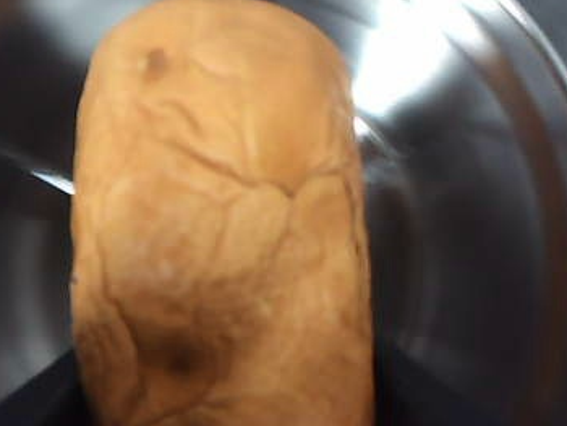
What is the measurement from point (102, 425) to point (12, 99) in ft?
0.305

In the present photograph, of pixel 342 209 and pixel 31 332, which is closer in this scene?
pixel 342 209

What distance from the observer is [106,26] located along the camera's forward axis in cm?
15.9

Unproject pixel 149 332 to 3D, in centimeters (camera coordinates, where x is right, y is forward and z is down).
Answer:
(-1.8, 10.0, 1.7)

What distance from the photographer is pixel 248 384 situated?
0.101 metres

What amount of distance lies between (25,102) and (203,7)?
0.242 feet

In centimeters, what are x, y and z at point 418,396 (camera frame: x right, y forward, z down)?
(1.8, 10.3, 2.5)

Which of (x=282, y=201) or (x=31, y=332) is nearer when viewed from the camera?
(x=282, y=201)

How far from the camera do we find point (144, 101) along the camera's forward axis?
10.6 cm

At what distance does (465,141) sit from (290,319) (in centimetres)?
7.4

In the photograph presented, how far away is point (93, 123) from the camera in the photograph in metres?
0.109

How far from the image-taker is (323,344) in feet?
0.346

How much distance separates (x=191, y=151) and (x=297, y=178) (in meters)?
0.016

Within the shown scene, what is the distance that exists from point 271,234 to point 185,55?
0.030 metres

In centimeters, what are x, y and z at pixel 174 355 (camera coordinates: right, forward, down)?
(-1.5, 9.9, 2.0)

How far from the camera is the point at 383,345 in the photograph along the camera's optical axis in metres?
0.120

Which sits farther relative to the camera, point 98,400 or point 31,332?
point 31,332

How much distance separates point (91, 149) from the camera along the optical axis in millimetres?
108

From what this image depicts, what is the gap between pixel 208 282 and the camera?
0.099m

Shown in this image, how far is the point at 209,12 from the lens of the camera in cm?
11.2

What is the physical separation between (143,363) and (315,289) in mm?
26
